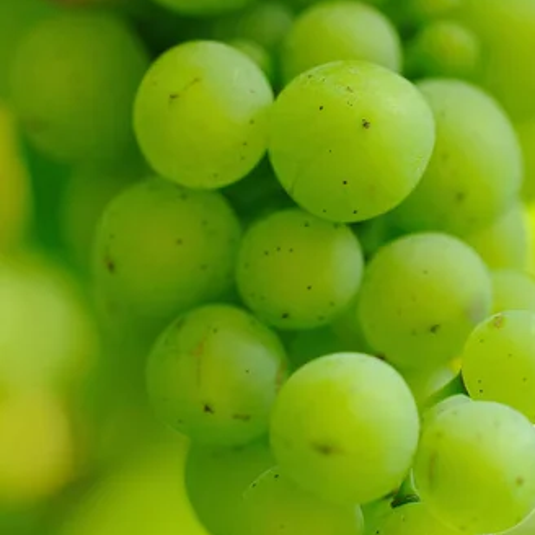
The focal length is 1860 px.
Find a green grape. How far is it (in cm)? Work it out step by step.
Location: (349, 139)
Edges: (271, 160), (433, 119)
Apparent span = √((433 − 271)² + (160 − 119)²) = 167 px
Physical span ≈ 1.5 cm
Distance from the camera = focal length × physical span / apparent span = 1860 × 1.5 / 167 = 16.7 cm
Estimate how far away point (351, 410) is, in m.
0.156
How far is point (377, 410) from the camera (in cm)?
15.7
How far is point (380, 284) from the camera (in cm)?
17.7
